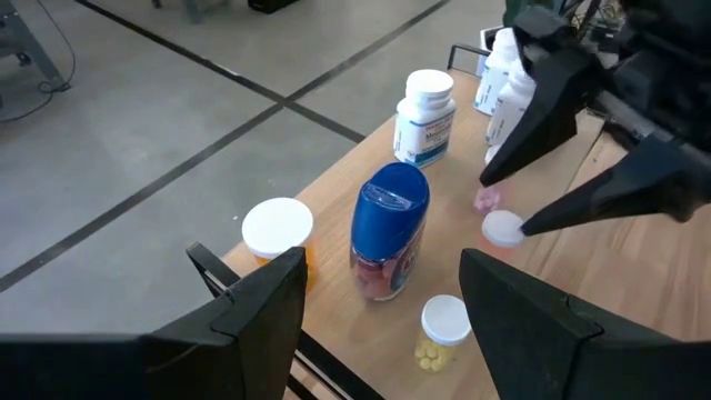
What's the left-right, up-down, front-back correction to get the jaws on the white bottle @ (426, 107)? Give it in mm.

Roughly 48 mm right, 27 mm up and 226 mm forward.

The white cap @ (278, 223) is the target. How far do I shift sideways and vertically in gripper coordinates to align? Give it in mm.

The in-plane displacement from the gripper axis to the white cap @ (278, 223) amounts to 61 mm left and 36 mm down.

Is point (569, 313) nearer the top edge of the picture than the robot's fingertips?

No.

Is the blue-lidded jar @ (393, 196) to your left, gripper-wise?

no

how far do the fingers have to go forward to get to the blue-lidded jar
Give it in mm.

107 mm or so.

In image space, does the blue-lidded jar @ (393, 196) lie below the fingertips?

No.

